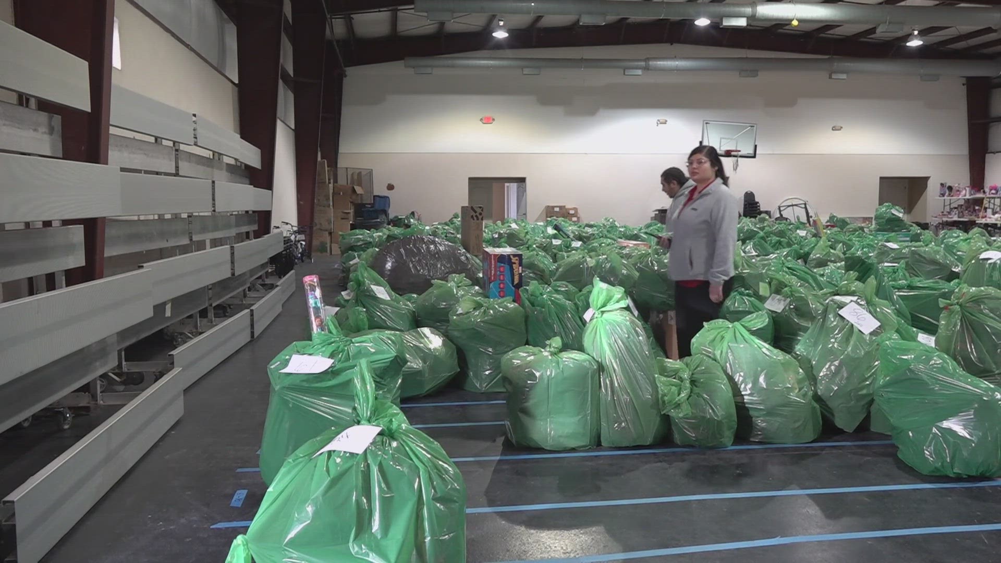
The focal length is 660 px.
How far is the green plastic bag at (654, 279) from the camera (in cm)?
407.0
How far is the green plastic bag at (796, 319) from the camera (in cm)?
331.4
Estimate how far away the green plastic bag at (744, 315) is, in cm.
340.0
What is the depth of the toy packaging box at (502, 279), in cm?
401.2
